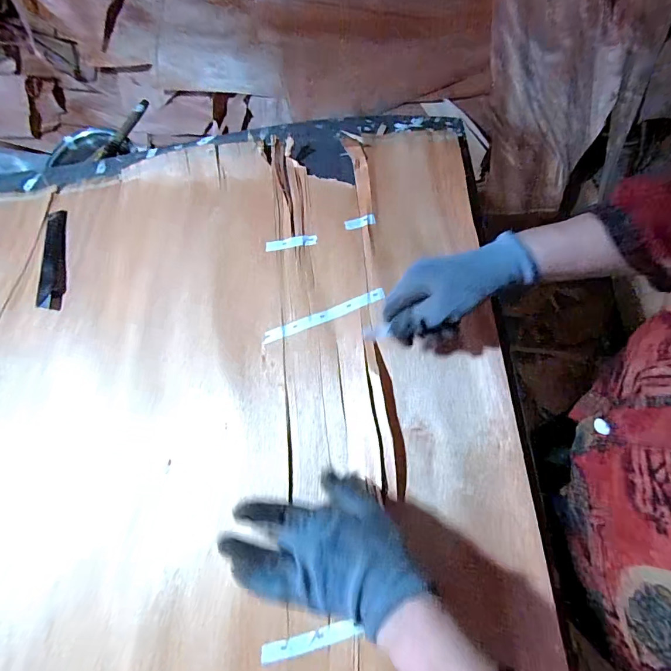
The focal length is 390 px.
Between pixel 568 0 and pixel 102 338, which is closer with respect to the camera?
pixel 102 338

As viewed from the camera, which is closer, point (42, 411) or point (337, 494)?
point (337, 494)

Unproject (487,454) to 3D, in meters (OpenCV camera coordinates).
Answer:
(0.157, 0.123, 0.404)

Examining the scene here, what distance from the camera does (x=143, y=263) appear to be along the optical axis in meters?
0.488

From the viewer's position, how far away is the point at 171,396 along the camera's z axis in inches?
16.95

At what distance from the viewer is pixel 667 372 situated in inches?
9.30

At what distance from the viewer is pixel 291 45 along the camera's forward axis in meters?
1.087

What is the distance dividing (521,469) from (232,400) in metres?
0.307

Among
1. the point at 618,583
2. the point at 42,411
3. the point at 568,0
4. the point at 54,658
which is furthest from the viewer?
the point at 568,0

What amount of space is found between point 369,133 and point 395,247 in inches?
6.98

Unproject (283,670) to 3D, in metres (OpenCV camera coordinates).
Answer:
(-0.046, 0.293, 0.342)

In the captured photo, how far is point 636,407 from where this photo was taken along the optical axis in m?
0.247

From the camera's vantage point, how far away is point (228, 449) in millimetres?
407

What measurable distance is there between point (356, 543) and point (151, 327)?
0.322m

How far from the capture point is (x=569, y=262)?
1.066 ft

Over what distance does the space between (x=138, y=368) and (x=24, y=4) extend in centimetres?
120.1

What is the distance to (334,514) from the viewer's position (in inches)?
13.04

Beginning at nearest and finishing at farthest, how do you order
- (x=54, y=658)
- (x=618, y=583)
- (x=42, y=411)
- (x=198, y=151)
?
(x=618, y=583) → (x=54, y=658) → (x=42, y=411) → (x=198, y=151)

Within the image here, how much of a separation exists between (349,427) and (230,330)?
0.569 feet

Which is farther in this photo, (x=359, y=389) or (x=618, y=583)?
(x=359, y=389)

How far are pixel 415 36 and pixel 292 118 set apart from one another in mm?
480

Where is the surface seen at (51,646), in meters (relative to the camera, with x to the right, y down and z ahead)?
(-0.254, 0.279, 0.350)

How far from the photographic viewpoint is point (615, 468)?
247mm
